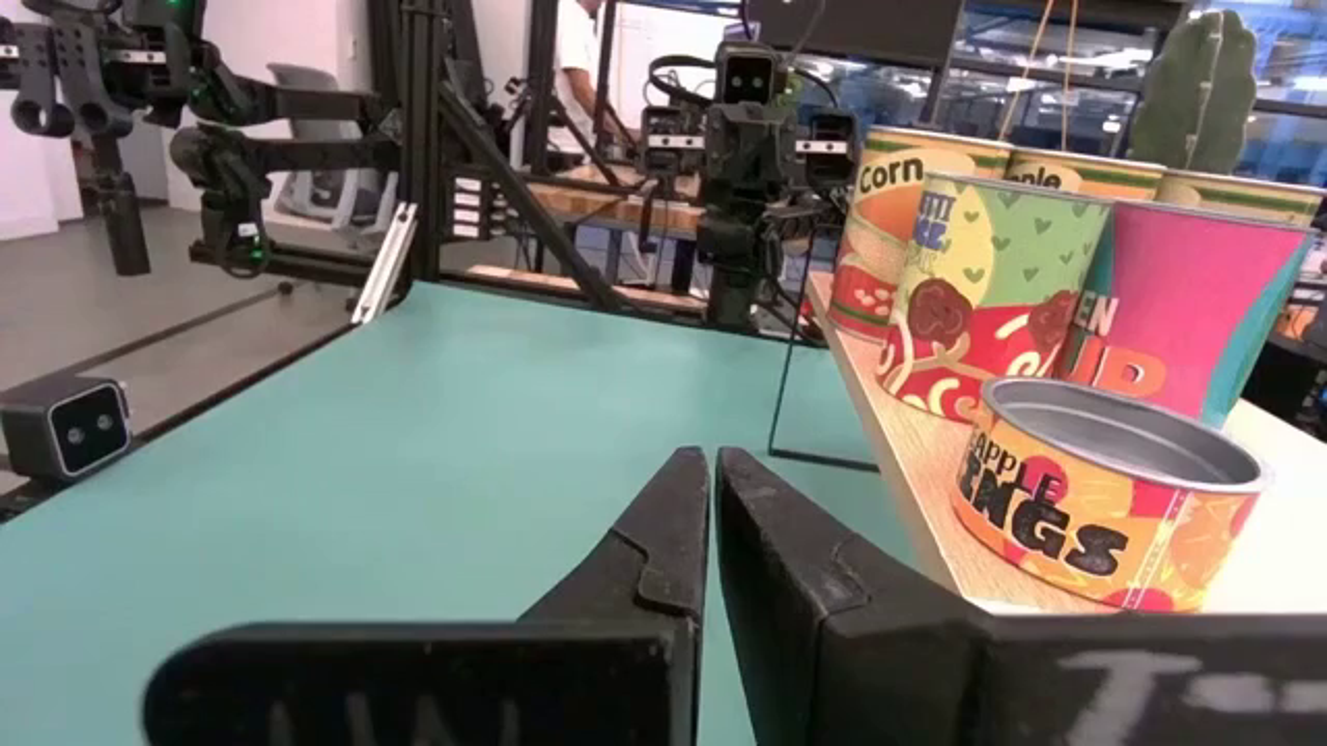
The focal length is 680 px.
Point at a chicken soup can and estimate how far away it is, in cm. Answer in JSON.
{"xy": [1006, 237], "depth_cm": 22.1}
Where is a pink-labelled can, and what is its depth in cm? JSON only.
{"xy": [1195, 268], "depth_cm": 21.8}
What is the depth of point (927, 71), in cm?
417.3
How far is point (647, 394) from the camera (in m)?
0.637
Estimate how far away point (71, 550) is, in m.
0.343
